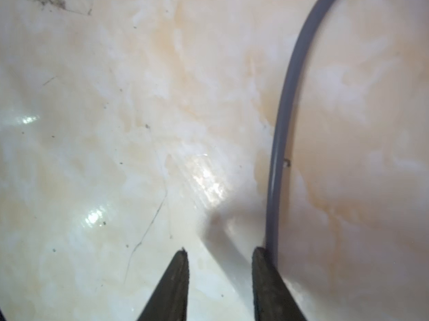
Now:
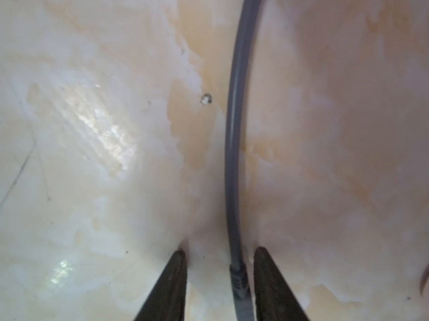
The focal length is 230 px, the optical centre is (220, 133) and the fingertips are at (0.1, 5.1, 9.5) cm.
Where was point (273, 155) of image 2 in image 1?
[358, 218]
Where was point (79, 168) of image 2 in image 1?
[191, 215]
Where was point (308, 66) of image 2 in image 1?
[383, 131]
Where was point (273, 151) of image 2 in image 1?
[358, 215]
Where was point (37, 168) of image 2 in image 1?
[166, 212]
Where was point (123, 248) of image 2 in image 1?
[219, 290]
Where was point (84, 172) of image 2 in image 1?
[194, 219]
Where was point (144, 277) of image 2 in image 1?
out of view
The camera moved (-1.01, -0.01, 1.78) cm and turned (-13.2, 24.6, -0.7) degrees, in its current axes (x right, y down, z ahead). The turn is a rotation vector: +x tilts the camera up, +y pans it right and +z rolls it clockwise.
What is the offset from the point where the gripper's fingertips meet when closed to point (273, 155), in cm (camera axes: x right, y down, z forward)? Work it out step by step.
Match in image 1: (358, 218)
Lens distortion: small
With the camera's turn undone = (358, 218) rotated by (13.2, -24.6, 0.7) degrees = (241, 155)
Disparity in x = 241 - 273 = -32 px
Pixels from centre = 241 - 220 = 21 px
Depth = (focal length * move right - pixels from centre * move ahead) / disparity = (230 * (-1.01) - 21 * 1.78) / (-32) = (-232.3 - 37.38) / (-32) = -269.68 / (-32) = 8.4 cm
Right of the camera = (x - centre x) * depth / focal length = (273 - 220) * 8.4 / 230 = 1.9 cm
Down from the camera = (y - centre y) * depth / focal length = (155 - 133) * 8.4 / 230 = 0.8 cm
From the fingertips = (right, down, depth) - fingertips = (1.9, 0.8, 8.4) - (0.1, 5.1, 9.5) = (1.8, -4.3, -1.1) cm
Between the fingers? no
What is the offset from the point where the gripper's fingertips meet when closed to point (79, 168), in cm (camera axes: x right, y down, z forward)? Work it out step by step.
Match in image 1: (191, 215)
Lens distortion: small
With the camera's turn undone = (191, 215) rotated by (13.2, -24.6, 0.7) degrees = (82, 165)
Disparity in x = 82 - 79 = 3 px, too small to triangulate
Estimated depth ≈ 7.9 cm
Right of the camera = (x - centre x) * depth / focal length = (79 - 220) * 7.9 / 230 = -4.8 cm
Down from the camera = (y - centre y) * depth / focal length = (168 - 133) * 7.9 / 230 = 1.2 cm
From the fingertips = (right, down, depth) - fingertips = (-4.8, 1.2, 7.9) - (0.1, 5.1, 9.5) = (-4.9, -3.9, -1.6) cm
Between the fingers? no
